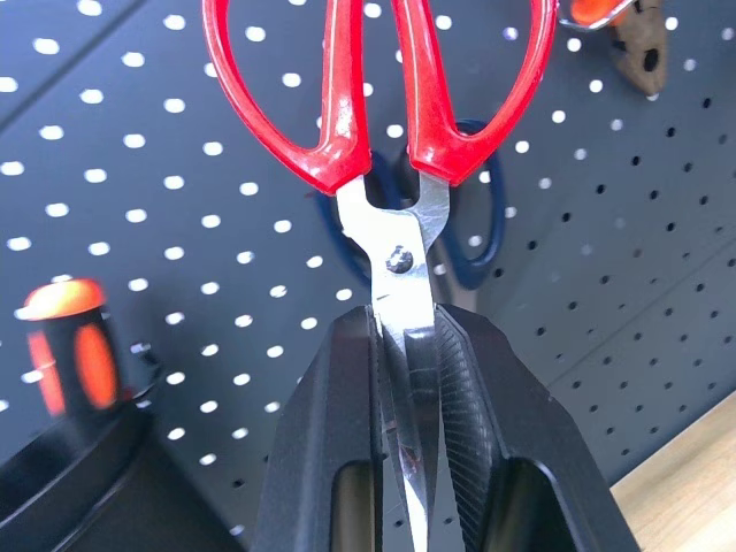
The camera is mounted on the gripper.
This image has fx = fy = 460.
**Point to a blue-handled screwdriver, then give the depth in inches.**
This image doesn't seem to have a blue-handled screwdriver in it.

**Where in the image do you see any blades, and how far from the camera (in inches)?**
x=400, y=247, 3.8 in

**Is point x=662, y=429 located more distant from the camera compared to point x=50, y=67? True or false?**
true

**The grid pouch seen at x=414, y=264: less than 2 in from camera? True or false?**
I can't find the grid pouch in this picture.

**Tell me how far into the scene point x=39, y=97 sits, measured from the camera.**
I'd estimate 6.9 in.

